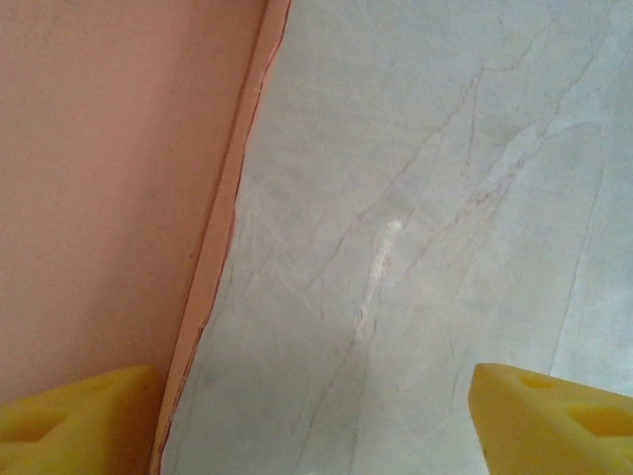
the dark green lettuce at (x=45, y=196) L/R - dark green lettuce not found
